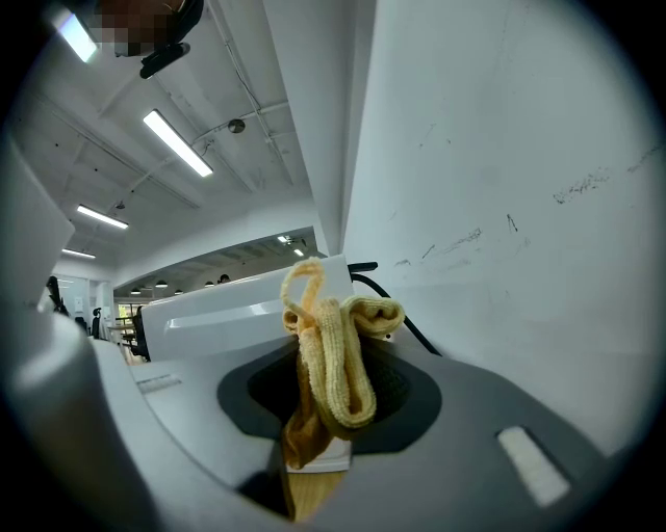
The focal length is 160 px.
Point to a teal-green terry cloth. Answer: This photo doesn't show any teal-green terry cloth.
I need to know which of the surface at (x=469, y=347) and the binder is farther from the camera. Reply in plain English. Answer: I don't see a binder.
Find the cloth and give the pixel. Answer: (x=338, y=357)
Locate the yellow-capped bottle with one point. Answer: I'd need a view that shows the yellow-capped bottle, and this one doesn't.
